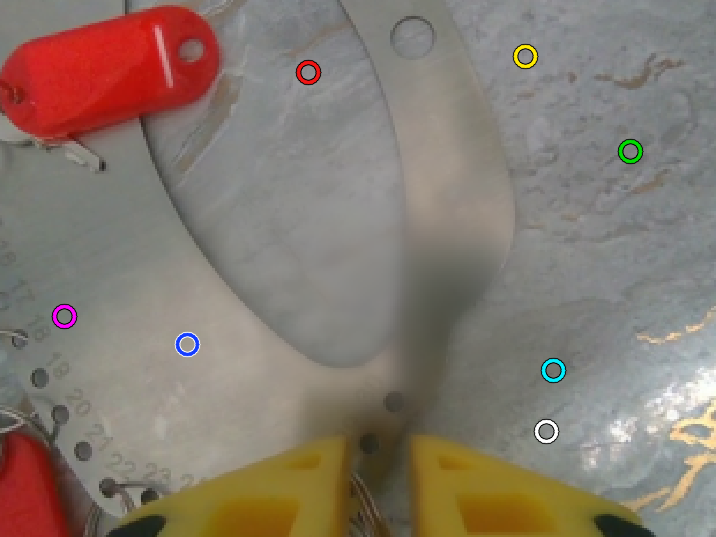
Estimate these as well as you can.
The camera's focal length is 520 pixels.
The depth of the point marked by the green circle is 0.10 m.
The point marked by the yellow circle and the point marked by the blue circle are 0.09 m apart.
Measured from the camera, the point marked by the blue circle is 0.11 m away.
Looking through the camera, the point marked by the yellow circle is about 0.10 m away.
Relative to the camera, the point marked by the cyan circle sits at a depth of 0.10 m.
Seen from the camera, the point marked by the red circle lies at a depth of 0.11 m.
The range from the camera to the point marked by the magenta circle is 0.12 m.
